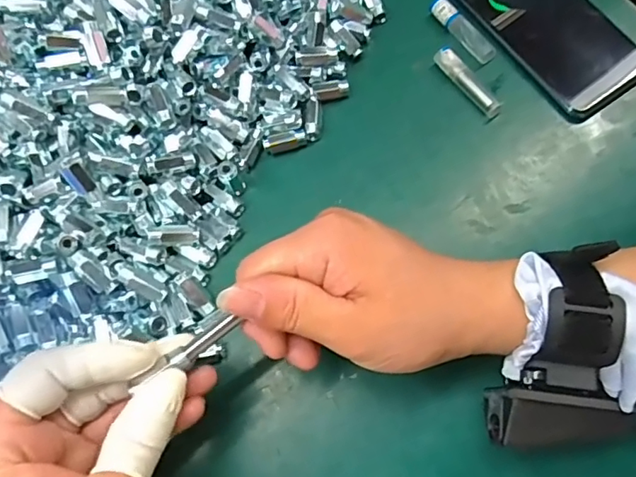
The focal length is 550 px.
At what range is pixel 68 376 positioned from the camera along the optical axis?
232 mm

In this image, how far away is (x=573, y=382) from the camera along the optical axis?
10.02 inches

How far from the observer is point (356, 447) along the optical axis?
0.969ft

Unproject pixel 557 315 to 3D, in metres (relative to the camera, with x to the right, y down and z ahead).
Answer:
(0.109, 0.035, 0.239)

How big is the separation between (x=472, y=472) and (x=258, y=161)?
22.1 centimetres

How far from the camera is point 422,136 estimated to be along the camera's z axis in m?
0.357

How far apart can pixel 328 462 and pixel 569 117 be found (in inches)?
10.29

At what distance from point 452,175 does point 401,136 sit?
4.4 cm

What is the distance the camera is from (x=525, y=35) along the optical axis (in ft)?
1.213

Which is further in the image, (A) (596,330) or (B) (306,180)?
(B) (306,180)

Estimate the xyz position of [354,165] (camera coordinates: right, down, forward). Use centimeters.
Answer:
(2.5, -4.8, 35.6)

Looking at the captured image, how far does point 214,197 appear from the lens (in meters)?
0.343

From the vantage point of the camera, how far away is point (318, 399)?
1.007ft

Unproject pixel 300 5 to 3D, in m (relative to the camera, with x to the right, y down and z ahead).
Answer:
(-0.011, -0.157, 0.369)

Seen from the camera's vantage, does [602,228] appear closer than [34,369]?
No

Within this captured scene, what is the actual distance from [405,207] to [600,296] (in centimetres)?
13.0

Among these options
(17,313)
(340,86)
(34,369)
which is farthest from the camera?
(340,86)

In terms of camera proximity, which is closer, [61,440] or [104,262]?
[61,440]

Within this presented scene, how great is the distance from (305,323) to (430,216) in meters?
0.124

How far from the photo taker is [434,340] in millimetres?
242

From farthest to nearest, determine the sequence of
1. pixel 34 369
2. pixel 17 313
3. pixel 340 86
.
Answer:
pixel 340 86 → pixel 17 313 → pixel 34 369

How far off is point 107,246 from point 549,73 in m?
0.302

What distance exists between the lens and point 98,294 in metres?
0.314
